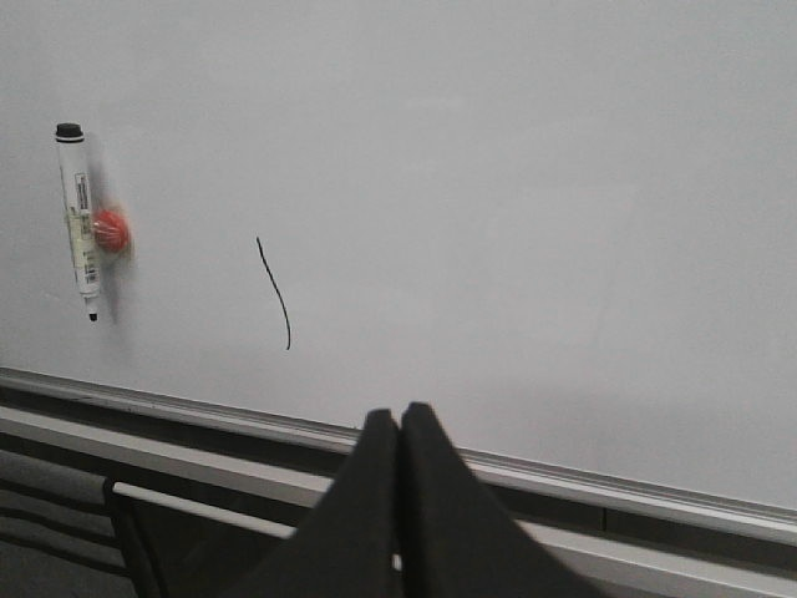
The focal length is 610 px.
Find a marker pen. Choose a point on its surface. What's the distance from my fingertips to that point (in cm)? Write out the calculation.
Where the fingertips would meet: pixel (407, 451), depth ~ 11.7 cm
Marker pen: pixel (79, 206), depth ~ 39.0 cm
Forward = object depth - fingertip depth = 39.0 - 11.7 = 27.3 cm
Right of the fingertips ~ -20.6 cm
Down from the fingertips ~ -8.2 cm
Total distance = sqrt(forward**2 + right**2 + down**2) = sqrt(27.3**2 + (-20.6)**2 + (-8.2)**2) = 35.2 cm
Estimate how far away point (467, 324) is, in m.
0.341
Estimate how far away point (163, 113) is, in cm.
36.5
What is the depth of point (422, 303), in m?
0.347
